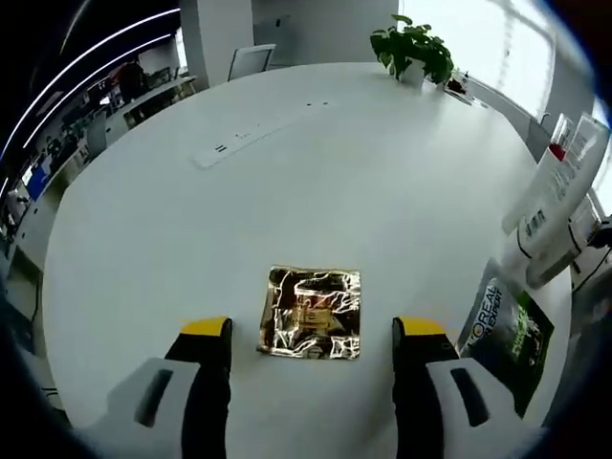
Input: Relative to the camera, is pixel (x=336, y=145) farther off than pixel (x=144, y=255)?
Output: yes
Input: Which of pixel (x=349, y=264) or pixel (x=410, y=131) is the shorter distance from the camera?
Output: pixel (x=349, y=264)
Input: Can you estimate how far pixel (x=251, y=266) is from pixel (x=417, y=235)?
Output: 142 mm
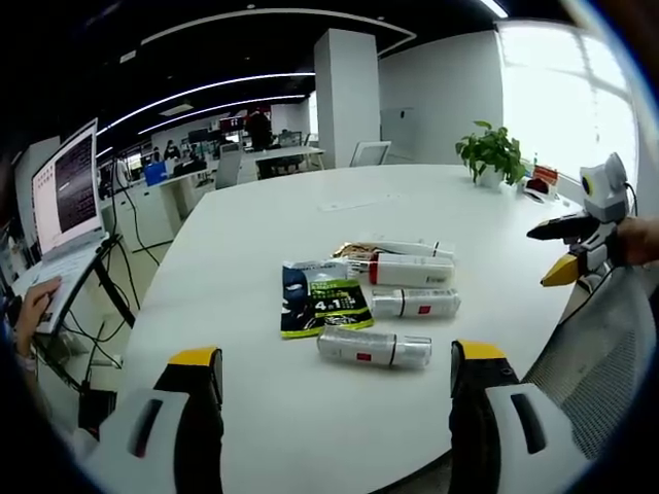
Input: Relative to the camera, is pixel (x=341, y=326) farther off than pixel (x=366, y=157)?
Output: no
Input: Which of pixel (x=210, y=84) or pixel (x=335, y=106) is the shorter distance from the camera?
Output: pixel (x=335, y=106)
Input: Can you estimate how far pixel (x=210, y=84) is from pixel (x=335, y=106)?
Output: 3232 mm
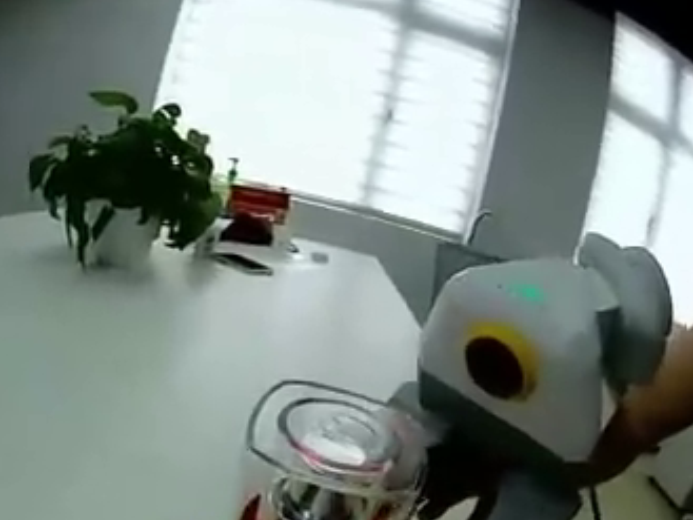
Input: Relative to the camera, is pixel (x=544, y=207) farther off than pixel (x=300, y=441)?
Output: yes
Input: Which of pixel (x=182, y=72) or pixel (x=171, y=358) is the shorter distance from the camera?
Output: pixel (x=171, y=358)
Input: Can you estimate how far pixel (x=335, y=167) is from pixel (x=171, y=358)?
Output: 2003 mm
